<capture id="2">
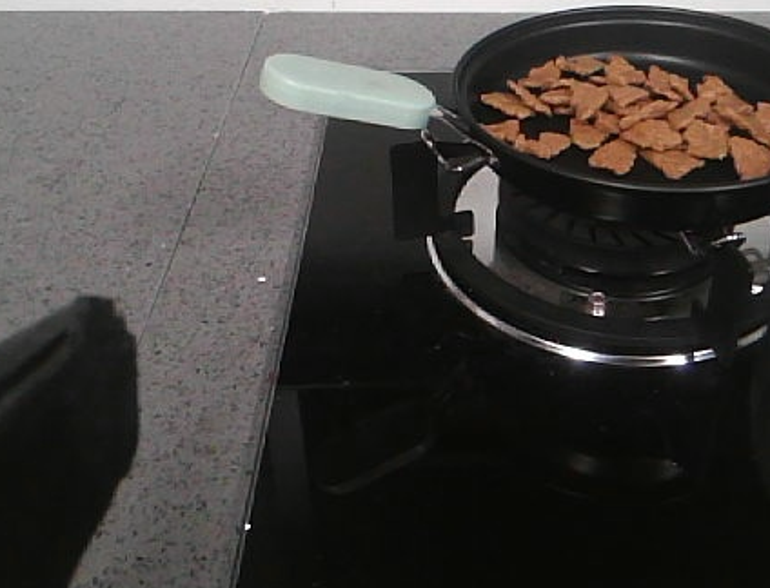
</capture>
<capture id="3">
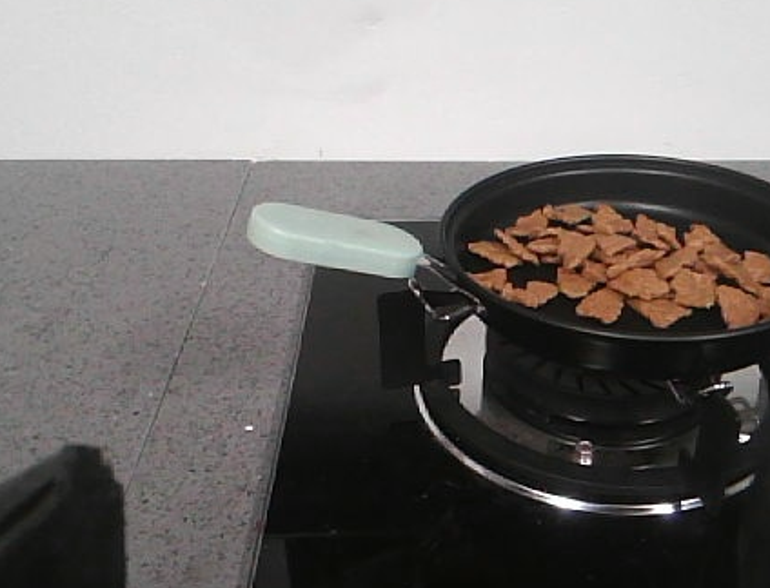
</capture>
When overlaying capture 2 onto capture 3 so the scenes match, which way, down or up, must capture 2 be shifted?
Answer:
down
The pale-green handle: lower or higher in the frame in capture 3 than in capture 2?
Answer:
lower
